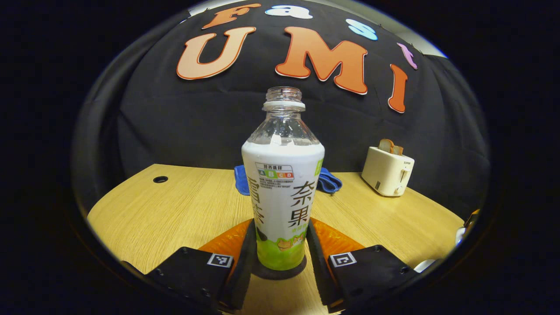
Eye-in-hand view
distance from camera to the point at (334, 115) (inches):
17.4
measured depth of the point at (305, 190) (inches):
3.3
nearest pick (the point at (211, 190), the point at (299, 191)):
point at (299, 191)
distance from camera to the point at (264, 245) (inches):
4.2
